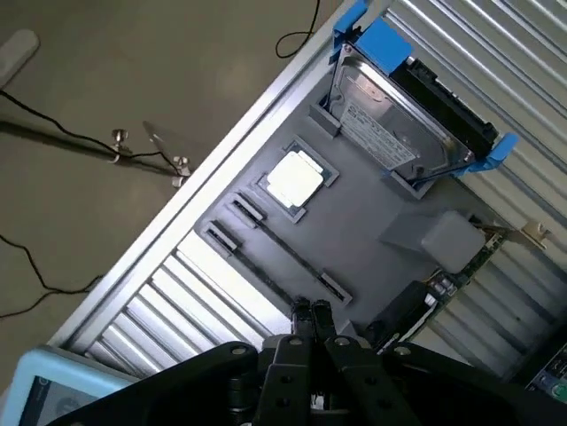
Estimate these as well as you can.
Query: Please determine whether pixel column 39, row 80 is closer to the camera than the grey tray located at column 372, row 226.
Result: No.
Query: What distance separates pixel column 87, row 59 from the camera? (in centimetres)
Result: 121.3 centimetres.
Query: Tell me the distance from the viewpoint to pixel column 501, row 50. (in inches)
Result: 13.4 inches.
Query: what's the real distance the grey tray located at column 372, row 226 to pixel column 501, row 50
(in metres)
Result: 0.217 metres.
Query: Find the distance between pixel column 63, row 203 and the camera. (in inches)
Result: 47.4 inches.
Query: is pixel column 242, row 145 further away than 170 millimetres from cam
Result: Yes.
